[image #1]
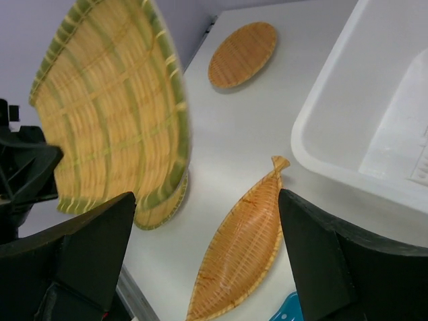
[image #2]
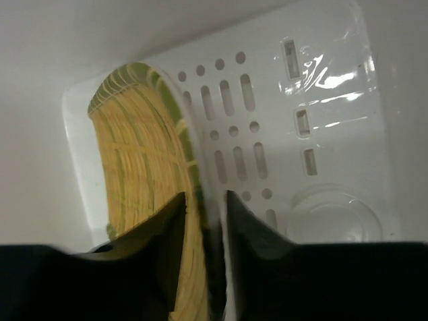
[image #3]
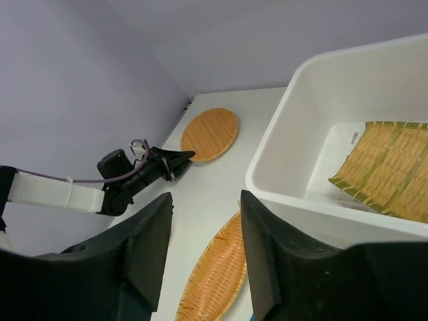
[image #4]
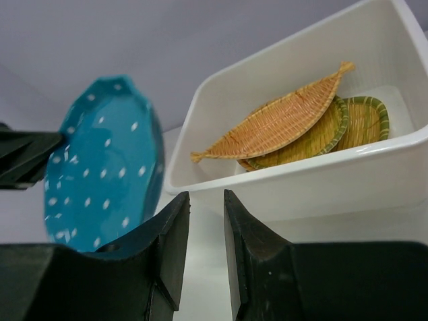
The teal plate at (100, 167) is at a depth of 27 centimeters.
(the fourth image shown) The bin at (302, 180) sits 31 centimeters from the camera.
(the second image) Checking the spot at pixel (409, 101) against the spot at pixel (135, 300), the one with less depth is the spot at pixel (135, 300).
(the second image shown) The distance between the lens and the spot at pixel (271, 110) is 22 centimeters.
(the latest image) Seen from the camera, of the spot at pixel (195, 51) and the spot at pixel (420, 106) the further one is the spot at pixel (195, 51).
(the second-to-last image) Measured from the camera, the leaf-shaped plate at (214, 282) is 47 centimeters away.
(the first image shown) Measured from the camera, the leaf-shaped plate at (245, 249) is 40 centimeters away.
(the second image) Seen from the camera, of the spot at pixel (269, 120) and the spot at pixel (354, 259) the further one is the spot at pixel (269, 120).
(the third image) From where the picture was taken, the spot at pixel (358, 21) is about 49 centimeters away.
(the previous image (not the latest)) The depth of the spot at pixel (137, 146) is 77 centimeters.
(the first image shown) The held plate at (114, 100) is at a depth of 23 centimeters.
